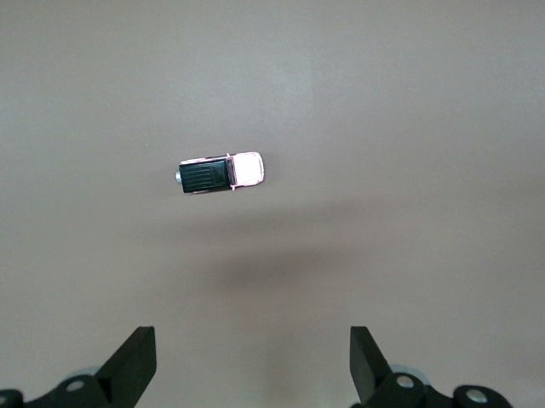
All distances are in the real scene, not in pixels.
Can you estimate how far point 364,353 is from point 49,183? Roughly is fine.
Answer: That's roughly 0.58 metres.
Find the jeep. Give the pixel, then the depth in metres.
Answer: 221,173, 0.49 metres
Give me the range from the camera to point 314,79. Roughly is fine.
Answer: Looks like 0.51 metres.
